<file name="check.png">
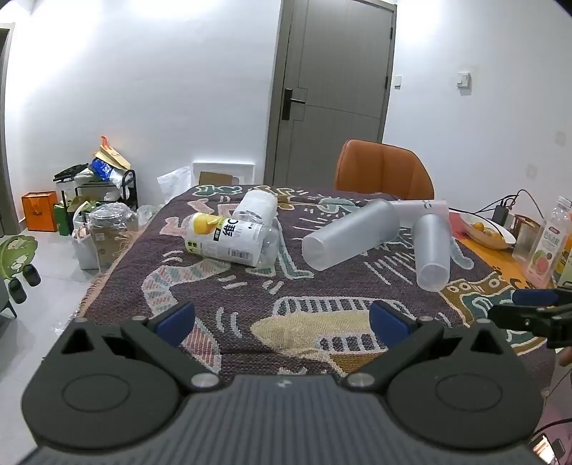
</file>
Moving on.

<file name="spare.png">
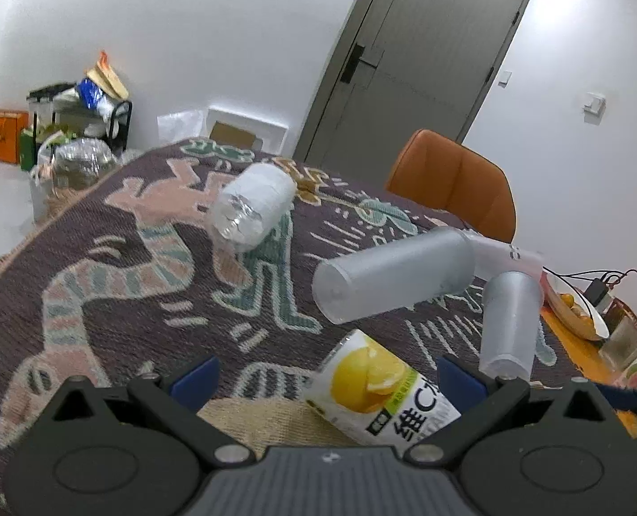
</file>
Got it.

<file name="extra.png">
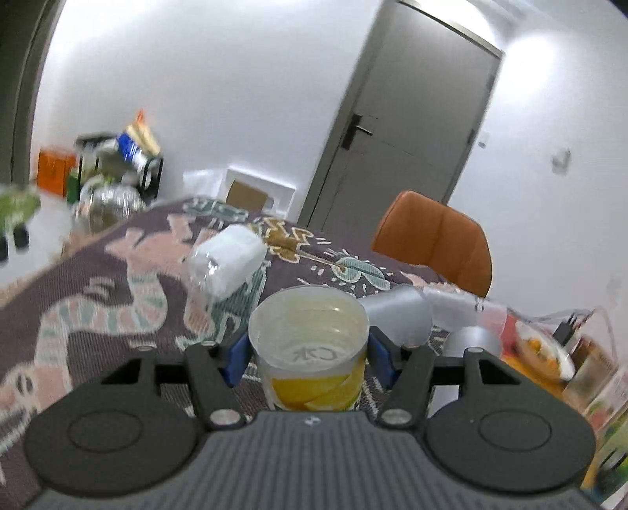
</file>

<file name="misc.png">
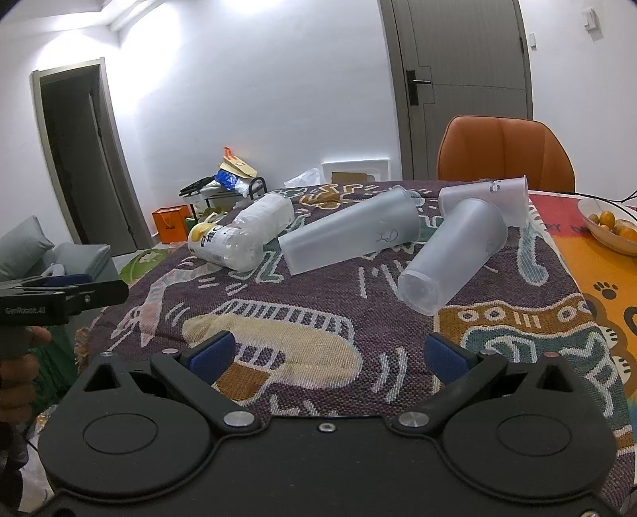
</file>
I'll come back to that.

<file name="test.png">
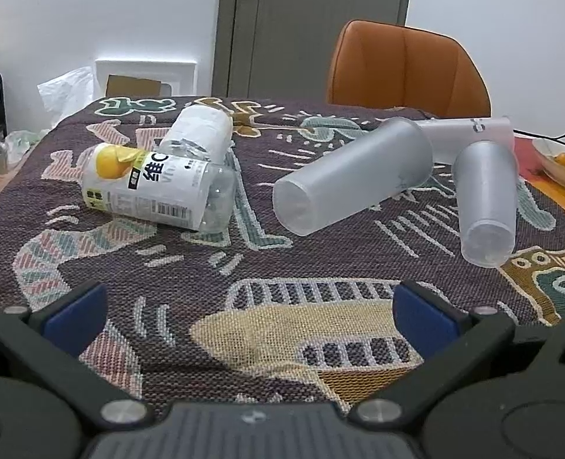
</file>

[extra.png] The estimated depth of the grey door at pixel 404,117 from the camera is 1.567 m.
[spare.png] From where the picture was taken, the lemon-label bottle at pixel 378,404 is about 0.173 m away.
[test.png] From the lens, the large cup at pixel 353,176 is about 0.413 m away.
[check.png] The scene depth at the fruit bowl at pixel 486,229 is 0.616 m.
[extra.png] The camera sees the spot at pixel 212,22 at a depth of 1.289 m.
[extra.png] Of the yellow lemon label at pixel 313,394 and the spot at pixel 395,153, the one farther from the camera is the spot at pixel 395,153.
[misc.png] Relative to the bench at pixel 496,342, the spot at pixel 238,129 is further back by 1.729 m.
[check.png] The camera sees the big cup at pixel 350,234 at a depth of 0.404 m.
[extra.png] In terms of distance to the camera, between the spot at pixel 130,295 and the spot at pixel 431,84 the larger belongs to the spot at pixel 431,84.
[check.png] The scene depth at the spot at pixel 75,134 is 1.510 m.
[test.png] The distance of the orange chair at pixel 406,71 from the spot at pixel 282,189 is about 0.809 m.
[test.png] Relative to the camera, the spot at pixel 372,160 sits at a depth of 0.428 m.
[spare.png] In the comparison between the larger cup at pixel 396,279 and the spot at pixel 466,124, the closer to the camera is the larger cup at pixel 396,279.
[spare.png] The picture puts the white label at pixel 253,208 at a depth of 0.296 m.
